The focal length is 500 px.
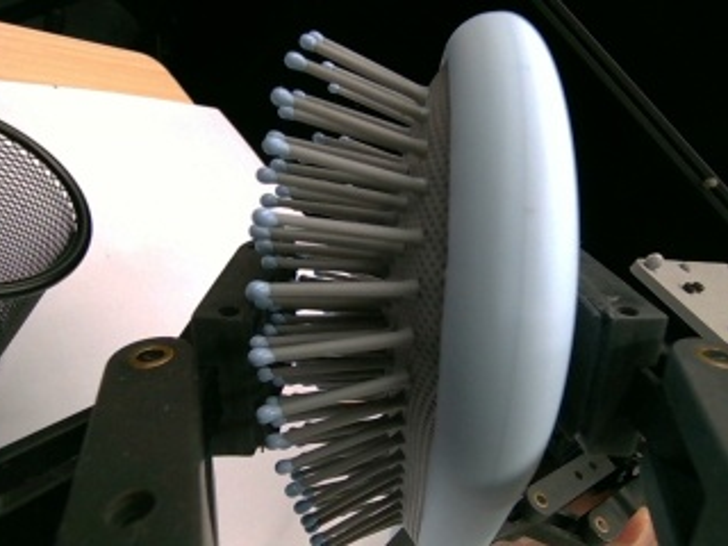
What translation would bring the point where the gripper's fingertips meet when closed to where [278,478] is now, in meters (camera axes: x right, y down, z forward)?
(-0.066, 0.129, 0.202)

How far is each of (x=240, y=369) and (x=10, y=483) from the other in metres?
0.033

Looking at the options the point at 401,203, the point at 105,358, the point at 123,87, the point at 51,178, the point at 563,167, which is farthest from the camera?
the point at 123,87

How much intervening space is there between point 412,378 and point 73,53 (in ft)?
1.714

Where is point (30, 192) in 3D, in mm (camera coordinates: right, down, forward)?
(-141, -34, 211)

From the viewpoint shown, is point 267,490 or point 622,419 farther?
point 267,490

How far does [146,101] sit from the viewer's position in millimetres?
462

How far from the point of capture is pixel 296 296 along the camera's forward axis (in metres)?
0.080

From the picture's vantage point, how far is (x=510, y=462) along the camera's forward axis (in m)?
0.068

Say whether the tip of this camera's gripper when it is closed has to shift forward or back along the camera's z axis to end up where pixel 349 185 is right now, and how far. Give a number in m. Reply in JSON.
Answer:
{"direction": "back", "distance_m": 0.025}

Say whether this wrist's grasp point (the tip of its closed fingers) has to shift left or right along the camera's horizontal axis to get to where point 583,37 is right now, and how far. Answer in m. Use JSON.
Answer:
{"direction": "right", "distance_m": 0.396}

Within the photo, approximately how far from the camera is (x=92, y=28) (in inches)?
35.37

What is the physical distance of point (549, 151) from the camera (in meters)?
0.064

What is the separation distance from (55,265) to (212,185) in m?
0.287

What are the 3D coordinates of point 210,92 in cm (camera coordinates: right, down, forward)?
(-39.3, -46.3, 127.0)

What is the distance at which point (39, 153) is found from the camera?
0.203m

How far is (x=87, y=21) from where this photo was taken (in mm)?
898

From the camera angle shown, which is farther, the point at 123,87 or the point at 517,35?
the point at 123,87

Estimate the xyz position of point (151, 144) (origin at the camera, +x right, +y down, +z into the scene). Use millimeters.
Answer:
(-182, -110, 426)

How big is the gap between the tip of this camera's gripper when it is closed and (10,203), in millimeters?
198

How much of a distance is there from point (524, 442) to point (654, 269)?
144 millimetres

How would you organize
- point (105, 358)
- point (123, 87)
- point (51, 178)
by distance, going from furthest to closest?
point (123, 87) > point (105, 358) > point (51, 178)

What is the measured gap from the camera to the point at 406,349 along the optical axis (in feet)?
0.269

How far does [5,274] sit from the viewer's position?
9.12 inches

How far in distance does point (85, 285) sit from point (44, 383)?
0.069 meters

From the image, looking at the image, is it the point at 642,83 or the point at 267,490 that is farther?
the point at 642,83

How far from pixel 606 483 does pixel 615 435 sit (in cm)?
11.7
